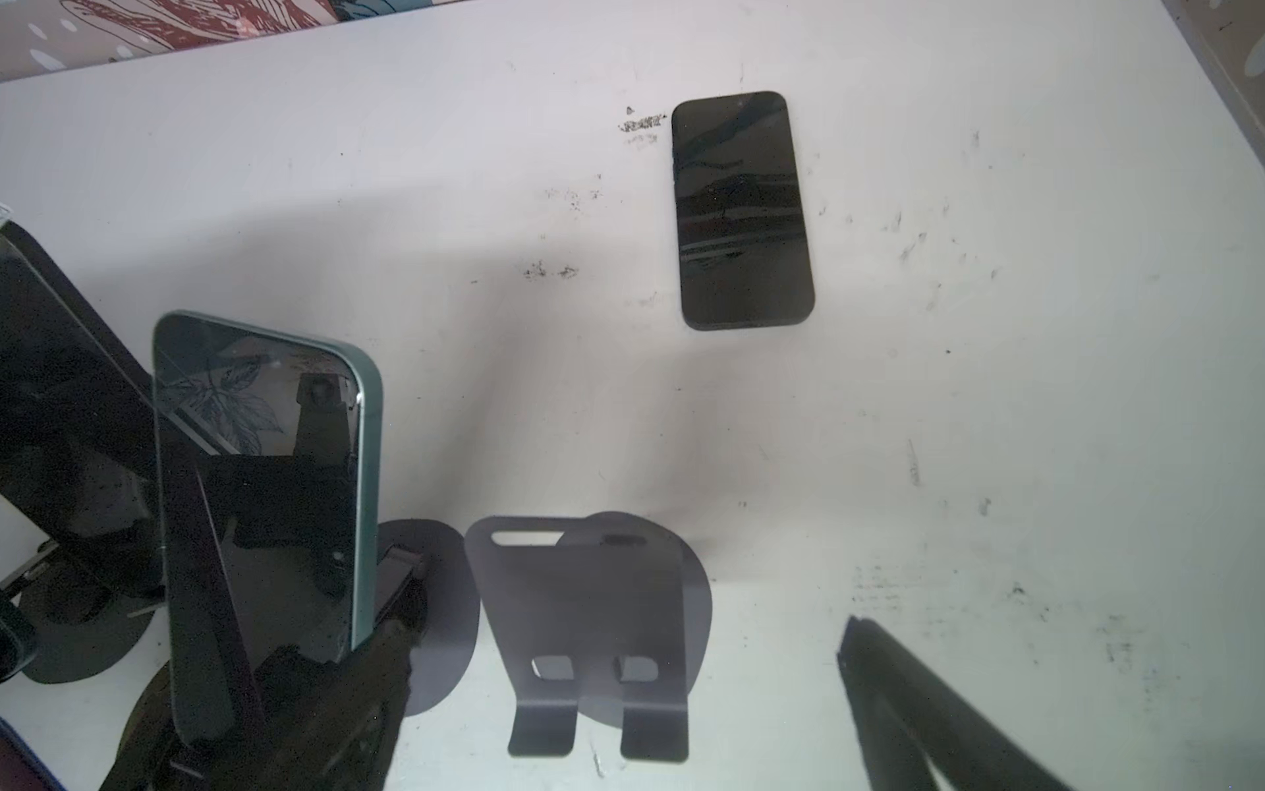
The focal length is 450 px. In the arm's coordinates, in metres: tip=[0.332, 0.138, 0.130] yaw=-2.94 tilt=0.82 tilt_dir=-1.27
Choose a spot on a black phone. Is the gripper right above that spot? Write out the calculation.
Black phone: pixel (740, 209)
Going straight down, the gripper lands at: (639, 622)
Offset right in the picture ≈ 0.055 m
Offset up in the picture ≈ 0.195 m
Picture right, in the arm's axes = (cos(yaw), sin(yaw)) = (cos(-2.94), sin(-2.94)) = (-0.980, -0.200)
Picture up, in the arm's axes = (-sin(yaw), cos(yaw)) = (0.200, -0.980)
Move = offset right * picture right + offset up * picture up = 0.055 * (-0.980, -0.200) + 0.195 * (0.200, -0.980) = (-0.015, -0.202) m
Goal = tip + move = (0.332, 0.138) + (-0.015, -0.202) = (0.317, -0.064) m
Length of the move = sqrt((-0.015)^2 + (-0.202)^2) = 0.203 m
Lined up (within 0.02 m)? 0.203 >= 0.02, so no
